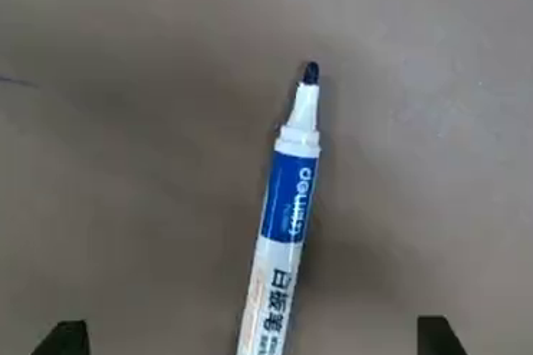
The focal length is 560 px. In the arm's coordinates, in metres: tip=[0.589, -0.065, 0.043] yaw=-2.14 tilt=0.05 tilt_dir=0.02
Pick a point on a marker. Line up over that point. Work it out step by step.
Marker: at (275, 303)
Where the gripper would land: (265, 288)
Offset right in the picture: about 0.003 m
Offset up in the picture: about -0.005 m
Picture right, in the arm's axes = (cos(yaw), sin(yaw)) = (cos(-2.14), sin(-2.14)) = (-0.539, -0.842)
Picture up, in the arm's axes = (-sin(yaw), cos(yaw)) = (0.842, -0.539)
Move = offset right * picture right + offset up * picture up = 0.003 * (-0.539, -0.842) + (-0.005) * (0.842, -0.539) = (-0.006, 0.000) m
Goal = tip + move = (0.589, -0.065) + (-0.006, 0.000) = (0.583, -0.065) m
Distance to move = sqrt((-0.006)^2 + 0.000^2) = 0.006 m
Already lined up (within 0.02 m)? 0.006 < 0.02, so yes
